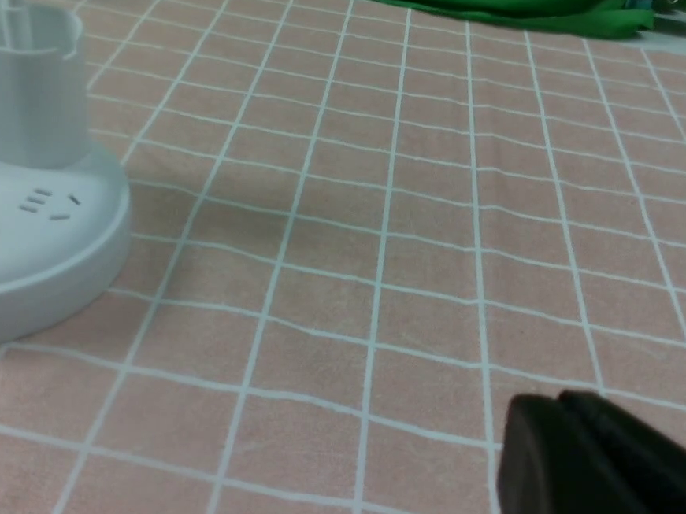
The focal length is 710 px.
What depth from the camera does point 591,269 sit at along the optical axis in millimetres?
368

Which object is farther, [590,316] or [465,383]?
[590,316]

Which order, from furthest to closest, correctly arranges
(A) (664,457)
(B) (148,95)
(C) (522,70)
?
(C) (522,70) > (B) (148,95) > (A) (664,457)

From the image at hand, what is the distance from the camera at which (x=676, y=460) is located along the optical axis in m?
0.100

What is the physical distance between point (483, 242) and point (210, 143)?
0.513 feet

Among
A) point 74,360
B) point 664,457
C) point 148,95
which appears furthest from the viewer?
point 148,95

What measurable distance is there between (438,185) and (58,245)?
0.694 ft

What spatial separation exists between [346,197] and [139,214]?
0.109 meters

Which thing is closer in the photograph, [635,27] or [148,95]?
[148,95]

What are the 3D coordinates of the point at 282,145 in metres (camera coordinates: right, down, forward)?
(-0.034, -0.064, 0.404)

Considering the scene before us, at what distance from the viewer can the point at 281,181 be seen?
37.8cm

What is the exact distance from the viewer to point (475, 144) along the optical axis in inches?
17.42

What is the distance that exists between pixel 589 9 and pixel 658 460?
549 mm

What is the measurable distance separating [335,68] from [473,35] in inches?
5.45

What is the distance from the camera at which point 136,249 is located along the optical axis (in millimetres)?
318

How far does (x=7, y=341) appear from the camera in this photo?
26.5cm

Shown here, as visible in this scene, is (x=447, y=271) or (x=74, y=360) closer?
(x=74, y=360)

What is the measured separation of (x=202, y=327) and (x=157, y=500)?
7.8cm

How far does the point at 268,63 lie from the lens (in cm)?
47.7

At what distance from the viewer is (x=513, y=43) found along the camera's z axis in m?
0.564

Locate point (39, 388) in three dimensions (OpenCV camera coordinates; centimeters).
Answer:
(-11.0, 4.8, 25.3)

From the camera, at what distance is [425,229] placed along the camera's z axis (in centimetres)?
36.8

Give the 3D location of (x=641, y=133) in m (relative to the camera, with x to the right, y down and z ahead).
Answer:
(0.194, -0.081, 0.489)
